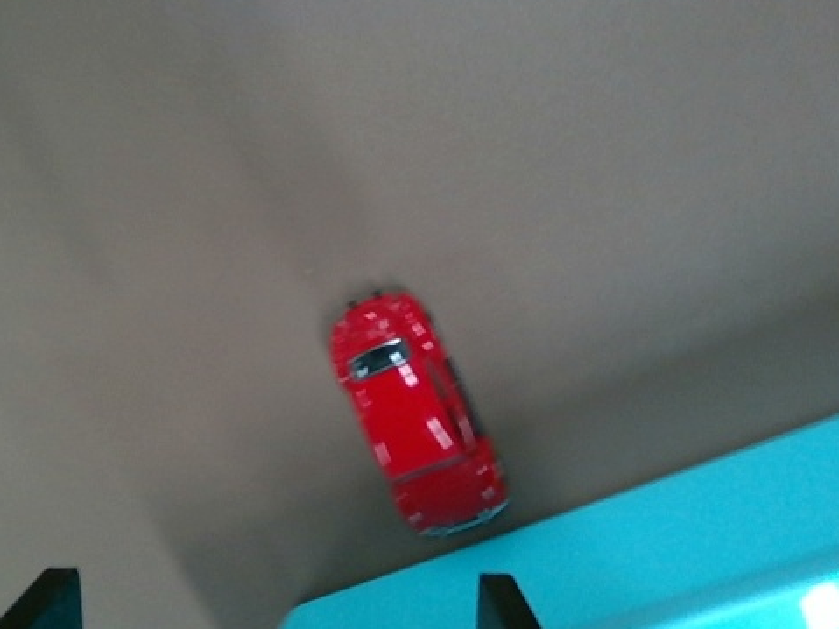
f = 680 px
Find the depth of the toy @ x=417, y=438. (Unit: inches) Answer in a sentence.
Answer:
Its depth is about 9.7 inches.
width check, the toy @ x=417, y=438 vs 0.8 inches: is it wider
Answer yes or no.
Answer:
Yes.
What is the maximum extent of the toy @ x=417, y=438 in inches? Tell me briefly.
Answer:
3.7 inches.
